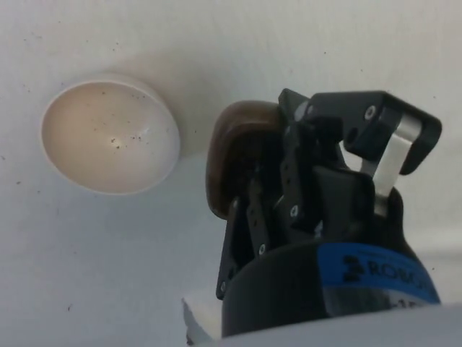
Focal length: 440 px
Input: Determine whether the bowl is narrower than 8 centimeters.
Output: No.
